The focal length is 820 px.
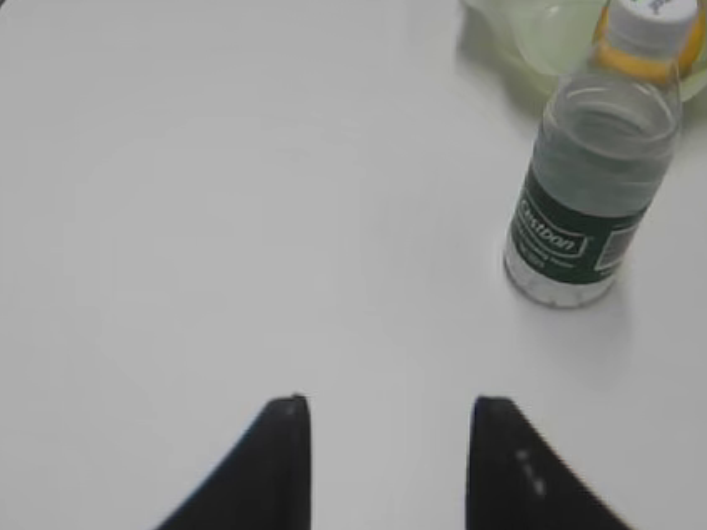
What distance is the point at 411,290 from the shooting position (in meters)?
0.428

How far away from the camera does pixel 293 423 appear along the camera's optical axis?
107mm

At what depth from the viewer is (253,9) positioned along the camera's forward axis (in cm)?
57.4

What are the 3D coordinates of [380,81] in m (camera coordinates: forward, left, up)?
(0.531, -0.017, 0.120)

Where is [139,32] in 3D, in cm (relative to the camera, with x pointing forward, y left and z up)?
(55.2, 14.3, 15.6)

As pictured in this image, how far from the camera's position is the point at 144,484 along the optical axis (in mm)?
360

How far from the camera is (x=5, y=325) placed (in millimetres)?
407

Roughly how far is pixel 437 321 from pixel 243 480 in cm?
32.8

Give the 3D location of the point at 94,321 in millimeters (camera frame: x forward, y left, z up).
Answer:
(410, 127, -28)

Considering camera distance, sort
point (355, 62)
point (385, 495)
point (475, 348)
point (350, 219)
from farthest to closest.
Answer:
1. point (355, 62)
2. point (350, 219)
3. point (475, 348)
4. point (385, 495)

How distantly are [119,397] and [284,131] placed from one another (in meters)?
0.193

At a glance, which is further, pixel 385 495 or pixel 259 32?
pixel 259 32

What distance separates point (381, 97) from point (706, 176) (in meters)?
0.203

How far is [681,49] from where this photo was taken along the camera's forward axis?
0.311 m

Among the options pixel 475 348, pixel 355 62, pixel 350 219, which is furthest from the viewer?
pixel 355 62

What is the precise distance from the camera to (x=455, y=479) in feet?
1.201

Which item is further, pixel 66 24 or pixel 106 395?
pixel 66 24

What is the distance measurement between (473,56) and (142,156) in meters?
0.229

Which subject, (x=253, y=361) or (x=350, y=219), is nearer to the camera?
(x=253, y=361)

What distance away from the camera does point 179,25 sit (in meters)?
0.558

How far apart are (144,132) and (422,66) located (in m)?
0.185

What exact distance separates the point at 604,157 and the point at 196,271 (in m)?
0.213

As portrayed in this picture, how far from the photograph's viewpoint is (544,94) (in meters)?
0.521
